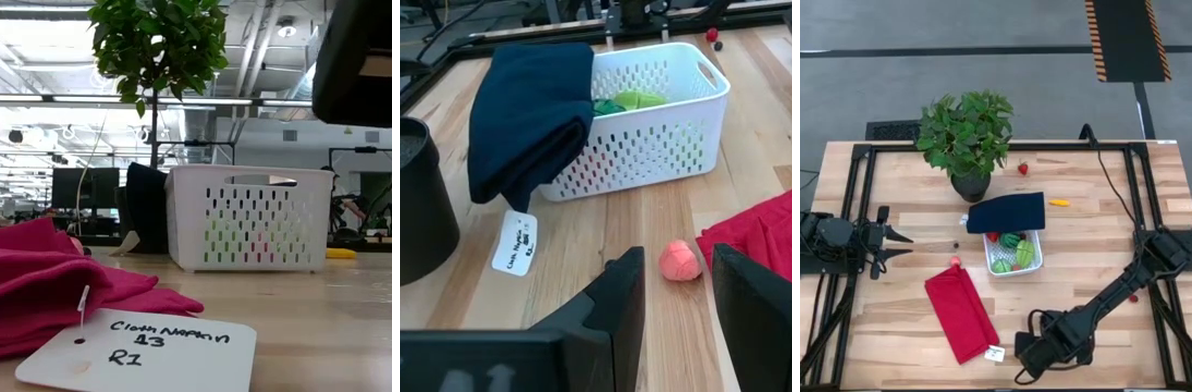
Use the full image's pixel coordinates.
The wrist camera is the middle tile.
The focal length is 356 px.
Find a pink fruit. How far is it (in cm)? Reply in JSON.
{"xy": [679, 262], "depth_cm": 25.5}
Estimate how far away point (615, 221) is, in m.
0.32
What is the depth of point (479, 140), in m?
0.27
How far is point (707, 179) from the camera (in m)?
0.35
